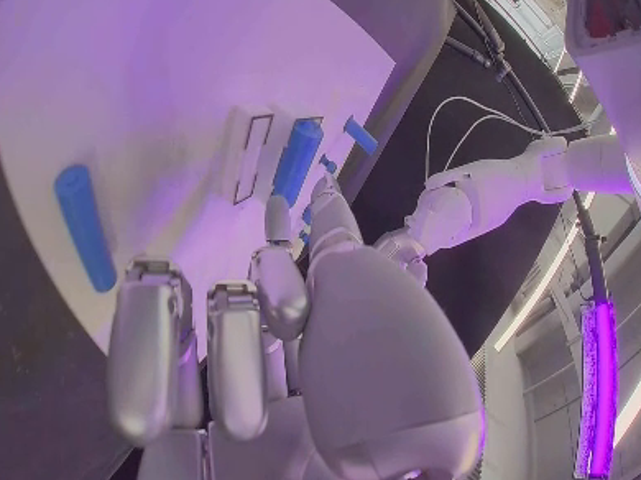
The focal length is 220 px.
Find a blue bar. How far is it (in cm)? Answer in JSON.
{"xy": [350, 127], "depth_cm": 23.5}
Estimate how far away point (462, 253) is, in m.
0.953
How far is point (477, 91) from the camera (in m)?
0.514
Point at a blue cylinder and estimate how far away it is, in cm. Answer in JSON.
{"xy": [306, 135], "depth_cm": 14.2}
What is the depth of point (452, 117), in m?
0.587
